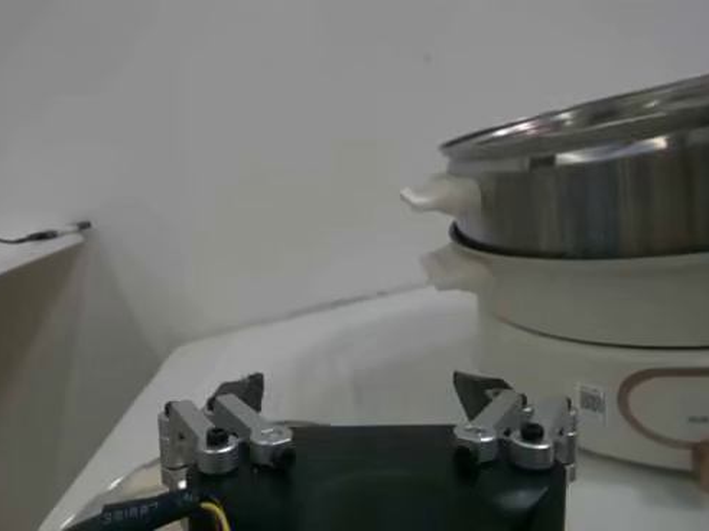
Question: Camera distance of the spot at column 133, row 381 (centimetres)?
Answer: 78.1 cm

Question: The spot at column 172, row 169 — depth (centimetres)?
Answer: 69.2 cm

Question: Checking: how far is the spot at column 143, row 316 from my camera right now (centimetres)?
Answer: 75.1 cm

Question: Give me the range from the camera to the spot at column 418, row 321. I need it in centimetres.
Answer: 62.3 cm

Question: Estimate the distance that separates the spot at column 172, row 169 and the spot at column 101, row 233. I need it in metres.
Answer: 0.153 m

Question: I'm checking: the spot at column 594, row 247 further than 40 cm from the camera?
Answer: no

